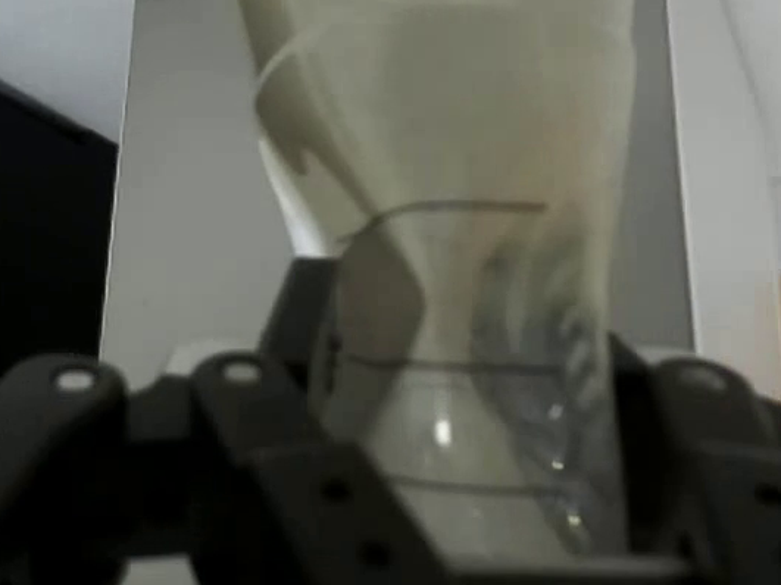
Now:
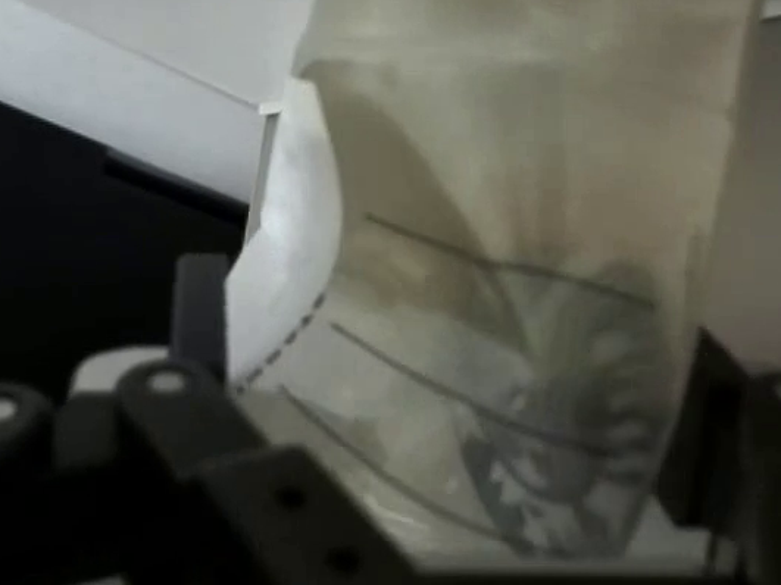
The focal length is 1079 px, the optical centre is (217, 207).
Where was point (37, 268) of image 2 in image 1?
out of view
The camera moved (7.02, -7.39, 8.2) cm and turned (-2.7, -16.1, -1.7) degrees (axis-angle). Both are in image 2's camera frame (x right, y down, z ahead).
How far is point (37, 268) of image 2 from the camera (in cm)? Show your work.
In image 1: out of view, so can't triangulate
Estimated depth ≈ 41.6 cm
